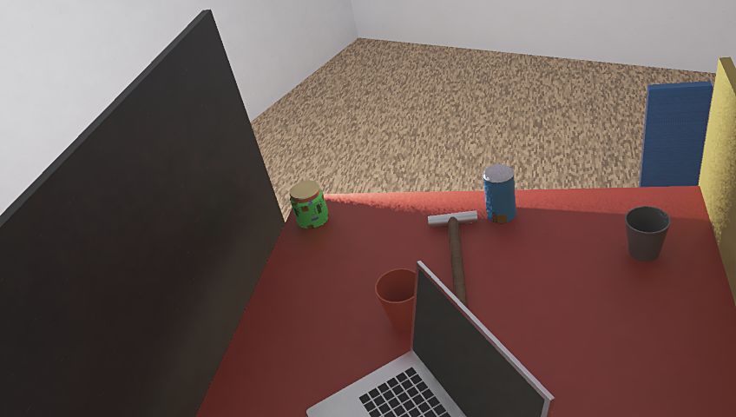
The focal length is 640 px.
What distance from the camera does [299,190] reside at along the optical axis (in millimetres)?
1513

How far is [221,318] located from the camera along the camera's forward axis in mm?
1418

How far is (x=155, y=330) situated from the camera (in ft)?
3.878

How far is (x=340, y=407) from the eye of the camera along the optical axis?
1117 millimetres

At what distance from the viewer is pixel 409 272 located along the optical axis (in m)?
1.236

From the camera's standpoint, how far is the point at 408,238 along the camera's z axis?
1.452m

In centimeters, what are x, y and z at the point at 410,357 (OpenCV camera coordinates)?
(7.9, 27.3, 117.4)

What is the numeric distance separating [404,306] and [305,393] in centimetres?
24.0

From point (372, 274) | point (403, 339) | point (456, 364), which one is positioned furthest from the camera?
point (372, 274)

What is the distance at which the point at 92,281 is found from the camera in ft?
3.351

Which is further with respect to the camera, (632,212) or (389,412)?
(632,212)

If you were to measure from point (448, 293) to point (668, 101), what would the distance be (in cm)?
183.1

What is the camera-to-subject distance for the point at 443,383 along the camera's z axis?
1093 mm

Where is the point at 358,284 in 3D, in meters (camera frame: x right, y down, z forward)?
(-0.019, 0.162, 1.366)

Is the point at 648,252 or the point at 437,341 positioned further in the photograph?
the point at 648,252

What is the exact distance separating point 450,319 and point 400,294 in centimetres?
25.8

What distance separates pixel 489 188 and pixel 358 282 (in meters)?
0.348

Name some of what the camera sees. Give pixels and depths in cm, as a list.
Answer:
- hammer (456,247): 136.2 cm
- can (500,193): 137.4 cm
- cup (646,241): 122.3 cm
- jar (308,204): 149.6 cm
